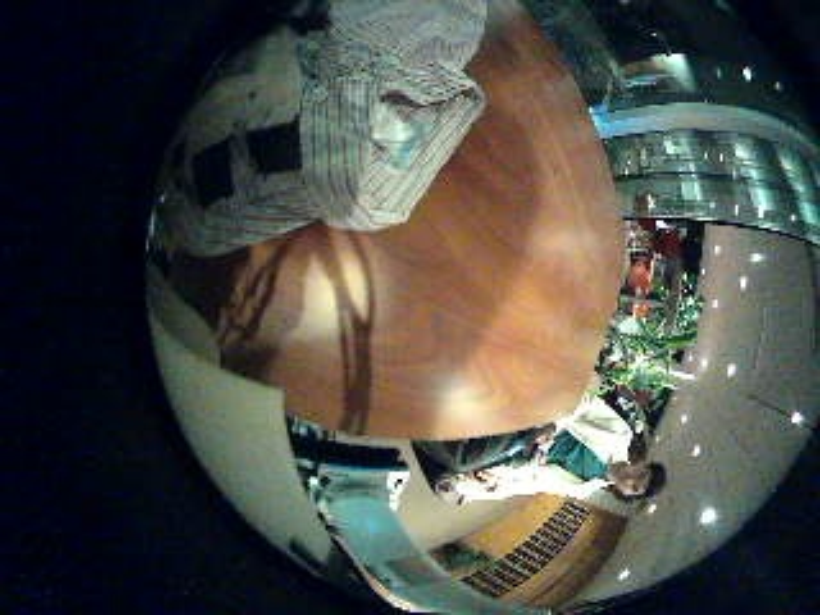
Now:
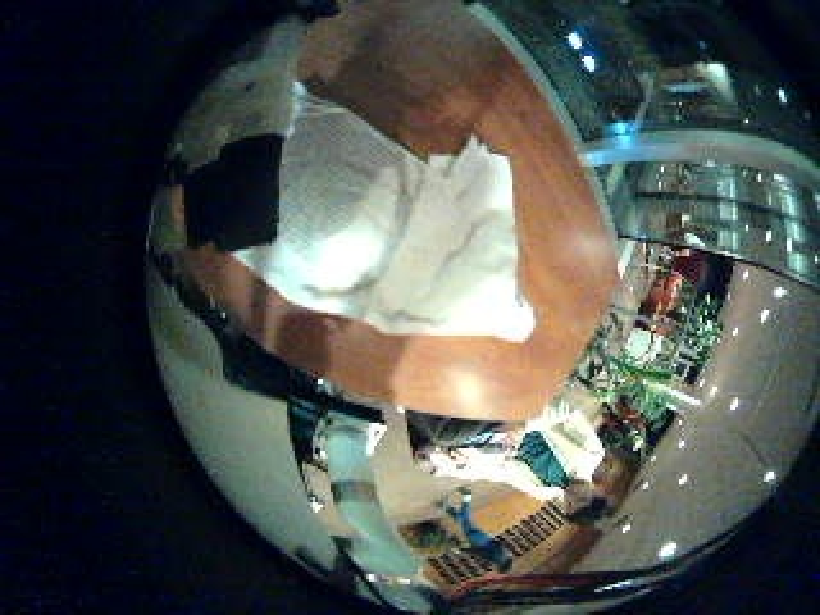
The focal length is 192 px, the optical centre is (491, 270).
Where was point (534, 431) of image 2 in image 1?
[561, 430]
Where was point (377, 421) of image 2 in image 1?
[396, 466]
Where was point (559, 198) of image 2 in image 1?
[586, 145]
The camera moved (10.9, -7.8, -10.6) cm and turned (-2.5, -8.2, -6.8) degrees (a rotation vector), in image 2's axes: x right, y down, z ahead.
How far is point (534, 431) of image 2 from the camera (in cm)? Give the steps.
In image 1: (561, 430)
Lens distortion: too large to triangulate
Depth ≈ 78.5 cm
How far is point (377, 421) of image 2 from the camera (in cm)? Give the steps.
In image 1: (396, 466)
Lens distortion: too large to triangulate
Depth ≈ 30.2 cm
